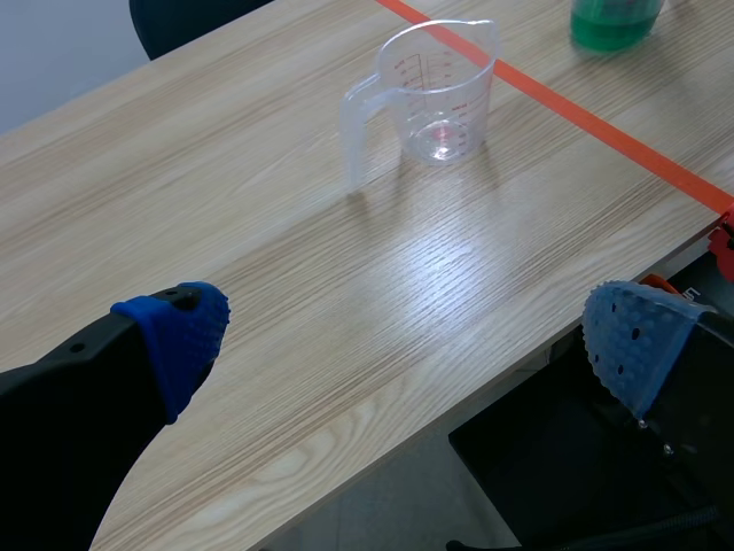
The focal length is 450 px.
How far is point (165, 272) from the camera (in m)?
0.39
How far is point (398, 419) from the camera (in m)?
0.28
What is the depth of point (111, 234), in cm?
42.3
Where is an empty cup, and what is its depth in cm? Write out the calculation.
Pixel: (436, 92)
Endpoints: (340, 112), (489, 93)
Size in the image = √((489 − 340)² + (112 − 93)²) = 150 px
Actual size ≈ 11.4 cm
Depth = focal length × actual size ÷ size in the image = 450 × 11.4 ÷ 150 = 34.2 cm
